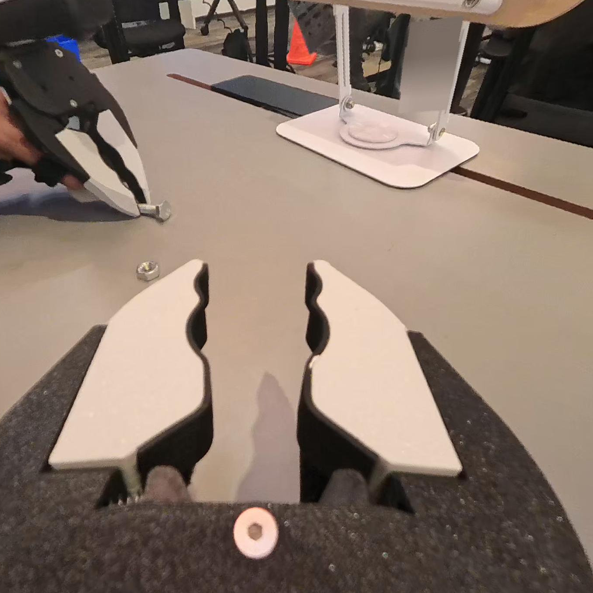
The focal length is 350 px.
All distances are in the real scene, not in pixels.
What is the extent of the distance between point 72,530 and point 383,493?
0.168 ft

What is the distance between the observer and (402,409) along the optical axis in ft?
0.247

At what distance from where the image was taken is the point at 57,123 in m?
0.265

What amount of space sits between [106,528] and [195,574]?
0.014m

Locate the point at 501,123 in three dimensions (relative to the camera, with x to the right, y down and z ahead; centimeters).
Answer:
(57.7, -50.5, 108.1)

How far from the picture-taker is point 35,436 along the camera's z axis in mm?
60

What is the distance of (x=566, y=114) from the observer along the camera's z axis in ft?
3.295

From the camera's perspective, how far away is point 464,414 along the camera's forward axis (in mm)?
76

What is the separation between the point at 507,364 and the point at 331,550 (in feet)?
0.763

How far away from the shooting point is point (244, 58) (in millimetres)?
2484

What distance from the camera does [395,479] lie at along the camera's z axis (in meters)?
0.064

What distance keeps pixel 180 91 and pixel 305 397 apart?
0.679 meters

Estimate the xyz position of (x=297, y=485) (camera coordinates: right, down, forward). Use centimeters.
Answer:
(-0.2, 9.5, 18.1)

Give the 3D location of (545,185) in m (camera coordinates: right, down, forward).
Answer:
(0.261, -0.121, 0.408)

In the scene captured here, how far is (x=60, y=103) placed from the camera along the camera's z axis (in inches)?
10.37

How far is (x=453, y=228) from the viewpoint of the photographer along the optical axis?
34.4 cm
